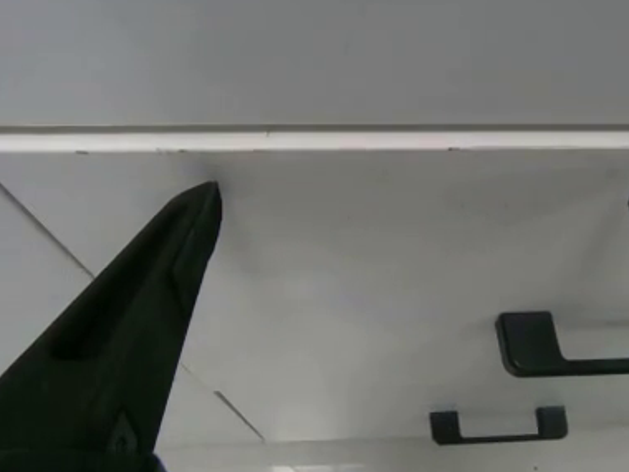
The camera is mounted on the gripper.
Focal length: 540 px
Prompt: For this image, determine the depth of pixel (x=43, y=212).
Response: 14.5 centimeters.

Prompt: Using depth, how far is pixel (x=477, y=196) from pixel (x=504, y=288)?
Response: 5.0 centimeters.

Prompt: How far into the scene is pixel (x=545, y=32), counting from the camera?
Response: 9.6 centimeters.

Prompt: Compute the depth of pixel (x=95, y=121) in camera coordinates.
Response: 12.2 centimeters.

Prompt: how far away is pixel (x=504, y=288) from the camera in this shot
Response: 16.6 centimeters.

Prompt: Compare pixel (x=614, y=72) with pixel (x=477, y=196): which one is closer to the camera?
Response: Pixel (x=614, y=72).

